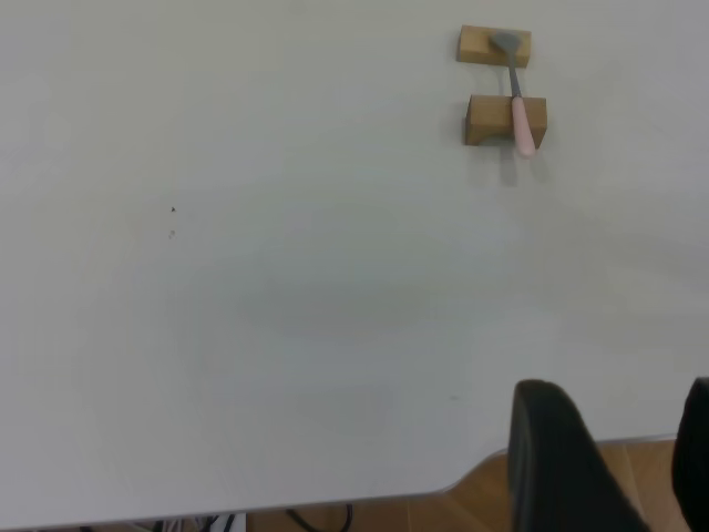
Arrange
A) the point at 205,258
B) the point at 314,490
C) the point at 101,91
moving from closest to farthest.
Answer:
1. the point at 314,490
2. the point at 205,258
3. the point at 101,91

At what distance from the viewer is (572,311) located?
1.637 feet

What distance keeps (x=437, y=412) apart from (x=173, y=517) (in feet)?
0.609

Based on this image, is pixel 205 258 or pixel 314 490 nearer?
pixel 314 490

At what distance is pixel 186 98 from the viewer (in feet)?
1.896

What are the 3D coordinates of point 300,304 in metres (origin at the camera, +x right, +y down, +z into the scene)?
(-0.045, 0.022, 0.501)

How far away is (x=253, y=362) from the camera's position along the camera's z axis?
0.482 meters

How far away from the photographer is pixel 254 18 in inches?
24.18

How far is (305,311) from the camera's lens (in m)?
0.498

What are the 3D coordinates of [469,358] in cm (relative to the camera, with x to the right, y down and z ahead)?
(7.6, 6.0, 48.4)

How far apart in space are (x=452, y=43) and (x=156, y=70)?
259 mm

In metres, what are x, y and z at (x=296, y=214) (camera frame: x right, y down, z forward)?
(-0.051, -0.047, 0.532)

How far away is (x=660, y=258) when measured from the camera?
517 millimetres

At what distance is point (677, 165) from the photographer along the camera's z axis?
55.1 centimetres

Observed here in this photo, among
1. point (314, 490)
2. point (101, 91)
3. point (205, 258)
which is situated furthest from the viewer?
point (101, 91)

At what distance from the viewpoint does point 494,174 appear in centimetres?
54.7

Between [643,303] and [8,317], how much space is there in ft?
1.516

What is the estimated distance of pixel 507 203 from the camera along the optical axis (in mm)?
537

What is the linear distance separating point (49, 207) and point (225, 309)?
0.167 metres

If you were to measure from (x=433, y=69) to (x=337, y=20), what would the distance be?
0.101 meters

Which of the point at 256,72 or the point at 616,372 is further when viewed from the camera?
the point at 256,72

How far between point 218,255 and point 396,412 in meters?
0.179
